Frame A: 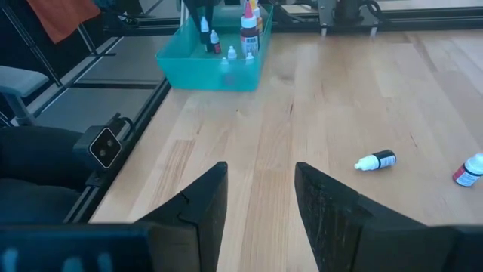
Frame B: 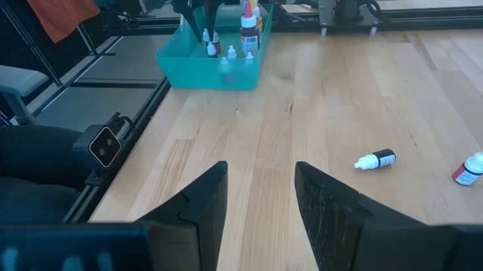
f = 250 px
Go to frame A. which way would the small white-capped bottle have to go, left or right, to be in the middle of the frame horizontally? left
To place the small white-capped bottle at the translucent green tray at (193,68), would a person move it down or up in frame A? up
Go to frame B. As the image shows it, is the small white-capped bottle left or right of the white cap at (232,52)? right
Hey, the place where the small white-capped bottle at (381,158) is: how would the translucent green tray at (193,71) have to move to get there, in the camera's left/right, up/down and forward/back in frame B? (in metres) 0.252 m to the right, then 0.140 m down, then 0.136 m back
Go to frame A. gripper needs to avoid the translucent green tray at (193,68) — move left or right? right
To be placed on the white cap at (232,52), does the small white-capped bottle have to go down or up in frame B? up
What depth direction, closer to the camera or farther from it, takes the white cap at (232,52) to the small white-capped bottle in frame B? closer
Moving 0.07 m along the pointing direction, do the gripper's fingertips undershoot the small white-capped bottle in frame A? yes
